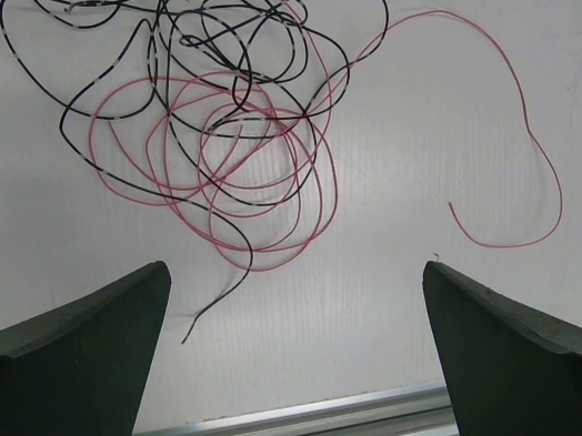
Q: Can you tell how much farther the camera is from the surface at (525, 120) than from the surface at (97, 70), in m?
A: About 0.078 metres.
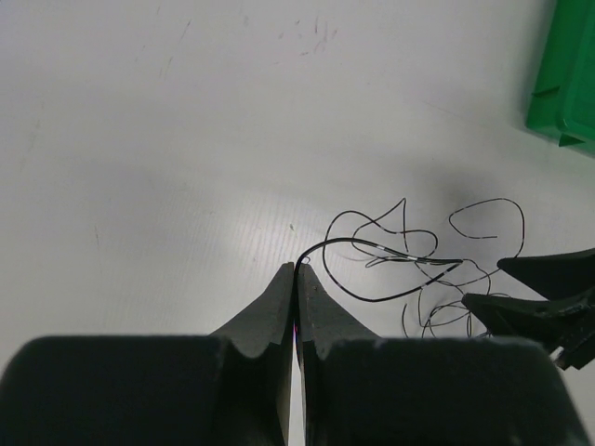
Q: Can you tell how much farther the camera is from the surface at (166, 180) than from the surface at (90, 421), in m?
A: About 0.324 metres.
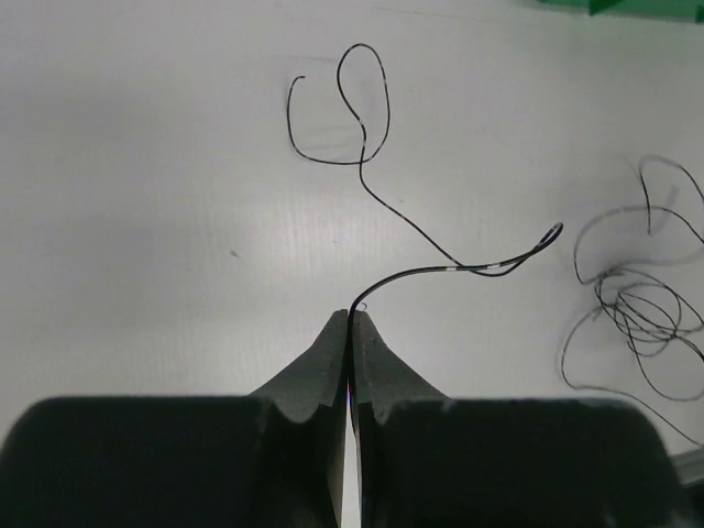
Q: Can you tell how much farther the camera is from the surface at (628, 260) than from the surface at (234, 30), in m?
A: About 0.128 metres.
